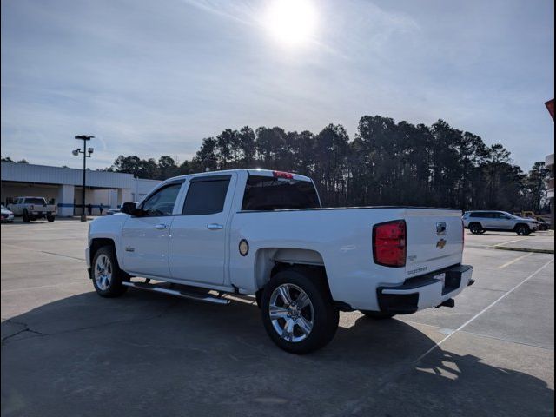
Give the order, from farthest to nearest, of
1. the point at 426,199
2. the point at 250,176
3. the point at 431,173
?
the point at 431,173 → the point at 426,199 → the point at 250,176

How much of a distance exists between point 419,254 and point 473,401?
53.1 inches

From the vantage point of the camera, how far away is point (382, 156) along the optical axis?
71250 millimetres

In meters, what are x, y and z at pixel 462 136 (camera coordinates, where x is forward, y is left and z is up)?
(78.12, -32.18, 12.49)

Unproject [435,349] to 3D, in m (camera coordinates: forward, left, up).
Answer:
(4.85, -1.71, -1.53)

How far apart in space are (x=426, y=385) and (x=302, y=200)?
10.5 feet

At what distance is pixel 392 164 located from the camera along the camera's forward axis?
69.9 metres

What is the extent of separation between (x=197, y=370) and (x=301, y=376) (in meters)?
0.96

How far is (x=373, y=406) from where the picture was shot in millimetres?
3471

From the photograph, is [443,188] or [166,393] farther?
[443,188]

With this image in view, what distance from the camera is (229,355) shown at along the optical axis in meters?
4.57

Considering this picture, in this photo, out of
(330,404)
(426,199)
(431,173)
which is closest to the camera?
(330,404)

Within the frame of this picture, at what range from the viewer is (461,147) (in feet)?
260

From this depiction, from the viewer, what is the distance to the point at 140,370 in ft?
13.5

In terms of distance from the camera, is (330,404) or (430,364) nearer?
(330,404)

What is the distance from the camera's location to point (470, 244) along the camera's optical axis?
20531 mm

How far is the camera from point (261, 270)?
511 cm

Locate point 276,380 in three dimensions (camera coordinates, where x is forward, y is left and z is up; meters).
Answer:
(3.95, 0.01, -1.52)

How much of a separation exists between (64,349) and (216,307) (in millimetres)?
2459

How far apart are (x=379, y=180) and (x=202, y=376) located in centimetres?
6584

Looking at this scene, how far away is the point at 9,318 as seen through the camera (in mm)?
5492

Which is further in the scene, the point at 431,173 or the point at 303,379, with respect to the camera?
the point at 431,173

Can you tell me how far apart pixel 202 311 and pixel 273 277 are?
199cm
